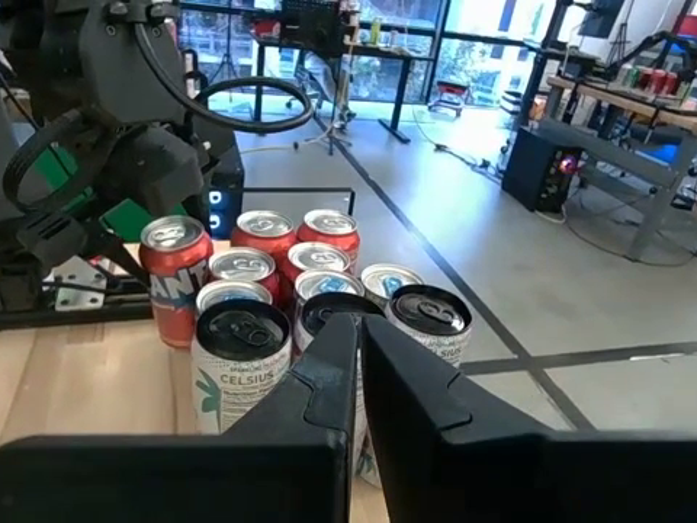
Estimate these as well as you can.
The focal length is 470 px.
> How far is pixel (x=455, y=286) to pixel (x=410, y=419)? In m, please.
Roughly 2.341 metres
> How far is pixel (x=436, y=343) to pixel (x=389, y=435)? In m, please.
Roughly 0.215 metres
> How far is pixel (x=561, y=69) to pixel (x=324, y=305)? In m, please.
Roughly 3.806 metres
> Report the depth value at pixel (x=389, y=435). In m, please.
Roughly 0.081 metres
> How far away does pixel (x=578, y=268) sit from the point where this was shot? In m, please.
Roughly 2.734 metres
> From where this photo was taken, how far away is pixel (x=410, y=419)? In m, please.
Roughly 0.070 metres
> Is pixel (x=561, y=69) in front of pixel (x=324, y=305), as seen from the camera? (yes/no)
No
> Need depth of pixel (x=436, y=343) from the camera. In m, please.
Roughly 0.290 metres
